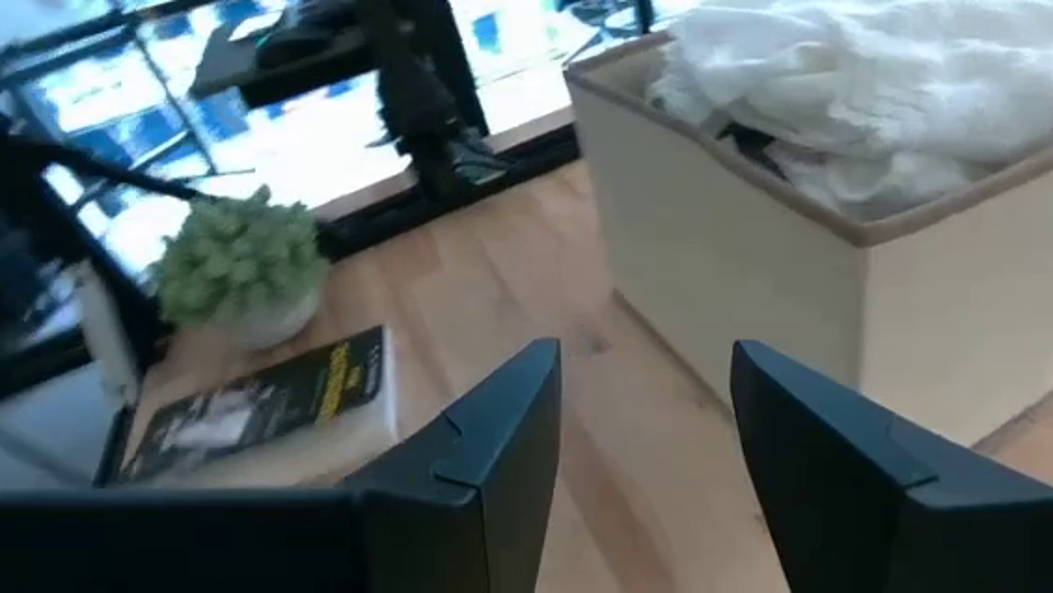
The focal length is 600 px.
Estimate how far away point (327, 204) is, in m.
0.818
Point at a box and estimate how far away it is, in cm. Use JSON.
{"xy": [953, 303], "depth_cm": 27.1}
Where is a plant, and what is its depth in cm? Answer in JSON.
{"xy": [241, 263], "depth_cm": 53.8}
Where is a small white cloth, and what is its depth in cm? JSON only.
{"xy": [921, 58], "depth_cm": 26.5}
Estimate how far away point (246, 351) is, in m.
0.612
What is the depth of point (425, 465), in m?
0.061
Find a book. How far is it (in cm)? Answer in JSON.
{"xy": [295, 398], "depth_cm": 50.4}
